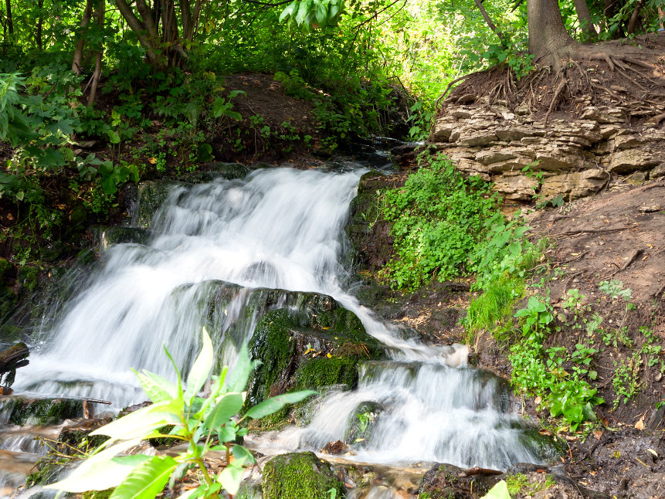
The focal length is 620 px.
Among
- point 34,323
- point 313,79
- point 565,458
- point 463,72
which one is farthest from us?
point 313,79

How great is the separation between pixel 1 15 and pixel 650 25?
10277 millimetres

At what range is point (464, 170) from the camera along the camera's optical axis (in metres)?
8.08

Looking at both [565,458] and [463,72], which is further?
[463,72]

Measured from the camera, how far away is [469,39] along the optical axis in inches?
355

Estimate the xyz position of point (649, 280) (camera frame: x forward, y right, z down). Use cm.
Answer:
(541, 276, 27)

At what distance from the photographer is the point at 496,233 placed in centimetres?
704

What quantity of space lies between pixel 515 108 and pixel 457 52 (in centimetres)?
537

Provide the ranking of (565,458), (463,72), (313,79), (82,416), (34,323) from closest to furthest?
(565,458) < (82,416) < (34,323) < (463,72) < (313,79)

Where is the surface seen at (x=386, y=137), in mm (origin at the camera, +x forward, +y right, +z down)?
(12996, 1134, -2358)

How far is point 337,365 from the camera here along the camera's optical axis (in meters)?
5.55

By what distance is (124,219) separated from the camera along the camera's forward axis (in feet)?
29.9

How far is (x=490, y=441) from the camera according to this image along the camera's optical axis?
4722mm

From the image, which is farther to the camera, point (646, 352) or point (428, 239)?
point (428, 239)

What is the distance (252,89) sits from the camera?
40.0ft

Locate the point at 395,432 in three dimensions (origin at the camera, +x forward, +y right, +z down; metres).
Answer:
(4.88, 0.50, 1.44)

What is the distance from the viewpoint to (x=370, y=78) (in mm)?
13500

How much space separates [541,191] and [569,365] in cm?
292

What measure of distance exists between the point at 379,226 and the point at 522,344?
3128 millimetres

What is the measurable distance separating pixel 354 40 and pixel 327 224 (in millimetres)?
4793

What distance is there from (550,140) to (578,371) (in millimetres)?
3358

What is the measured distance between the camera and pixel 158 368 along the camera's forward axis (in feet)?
21.5
